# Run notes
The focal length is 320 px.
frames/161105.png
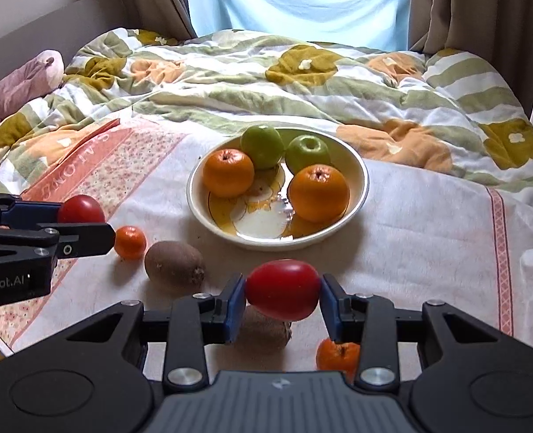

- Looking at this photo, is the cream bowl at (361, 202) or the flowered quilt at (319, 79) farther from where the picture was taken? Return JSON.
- {"answer": "flowered quilt"}
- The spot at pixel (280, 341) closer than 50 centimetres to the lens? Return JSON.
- {"answer": true}
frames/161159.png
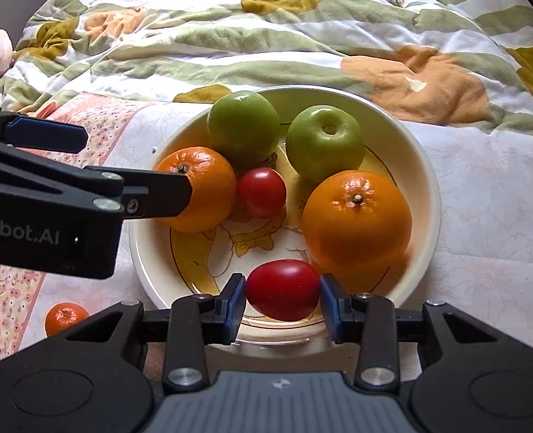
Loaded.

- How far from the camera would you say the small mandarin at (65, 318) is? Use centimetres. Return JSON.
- {"answer_cm": 18.7}
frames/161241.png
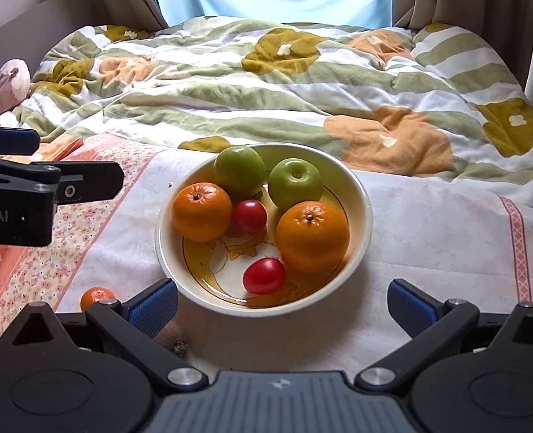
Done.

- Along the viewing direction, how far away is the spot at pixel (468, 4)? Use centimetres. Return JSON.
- {"answer_cm": 80.9}
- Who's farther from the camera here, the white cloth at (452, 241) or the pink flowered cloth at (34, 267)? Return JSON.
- {"answer": "pink flowered cloth"}
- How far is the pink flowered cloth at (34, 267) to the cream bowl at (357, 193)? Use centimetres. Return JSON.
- {"answer_cm": 38.8}
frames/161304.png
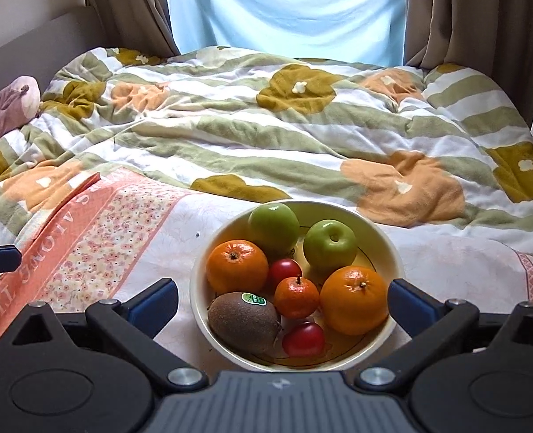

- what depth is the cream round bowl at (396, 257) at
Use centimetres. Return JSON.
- {"answer_cm": 29.9}
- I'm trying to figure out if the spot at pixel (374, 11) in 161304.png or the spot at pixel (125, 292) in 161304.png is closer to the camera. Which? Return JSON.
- {"answer": "spot at pixel (125, 292) in 161304.png"}
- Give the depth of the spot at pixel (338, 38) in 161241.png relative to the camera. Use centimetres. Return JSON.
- {"answer_cm": 101.4}
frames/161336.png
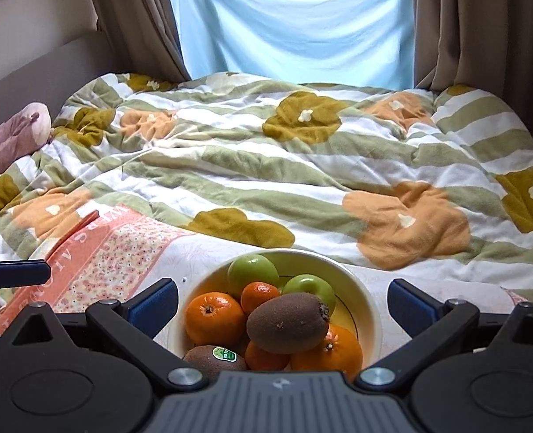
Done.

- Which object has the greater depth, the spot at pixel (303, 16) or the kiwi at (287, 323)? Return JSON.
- {"answer": "spot at pixel (303, 16)"}
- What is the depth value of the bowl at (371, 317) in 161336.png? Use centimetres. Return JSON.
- {"answer_cm": 28.7}
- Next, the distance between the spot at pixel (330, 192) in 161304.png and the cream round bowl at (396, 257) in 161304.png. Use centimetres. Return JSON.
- {"answer_cm": 38.2}
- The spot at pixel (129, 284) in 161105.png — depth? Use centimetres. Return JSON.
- {"answer_cm": 31.6}
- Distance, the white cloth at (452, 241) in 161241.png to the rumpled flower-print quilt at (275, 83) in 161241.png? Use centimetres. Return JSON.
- {"answer_cm": 70.3}
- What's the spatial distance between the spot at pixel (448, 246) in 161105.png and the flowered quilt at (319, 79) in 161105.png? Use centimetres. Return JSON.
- {"answer_cm": 75.4}
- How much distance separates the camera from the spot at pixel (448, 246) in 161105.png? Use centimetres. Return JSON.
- {"answer_cm": 30.9}
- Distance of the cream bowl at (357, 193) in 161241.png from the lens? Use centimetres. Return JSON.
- {"answer_cm": 30.3}
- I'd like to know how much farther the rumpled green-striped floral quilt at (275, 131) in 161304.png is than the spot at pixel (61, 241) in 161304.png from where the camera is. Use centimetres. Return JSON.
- {"answer_cm": 43.9}
